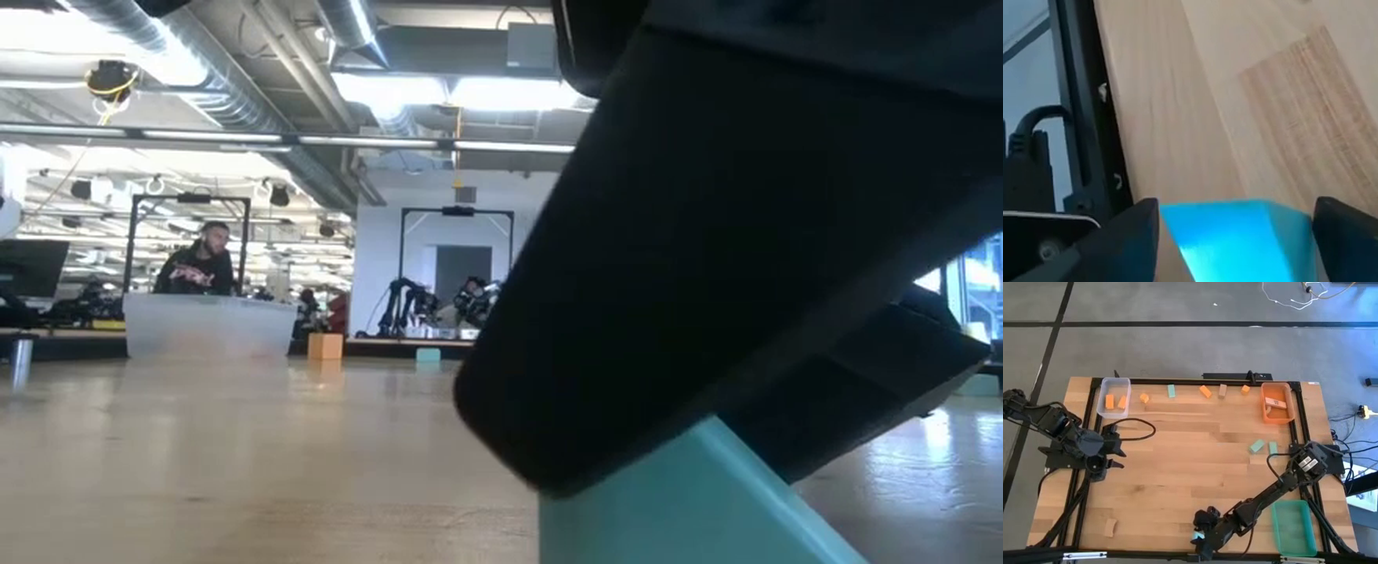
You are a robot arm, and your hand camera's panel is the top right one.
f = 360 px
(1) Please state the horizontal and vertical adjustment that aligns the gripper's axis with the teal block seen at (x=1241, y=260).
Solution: Left 0.3 centimeters, down 0.1 centimeters.
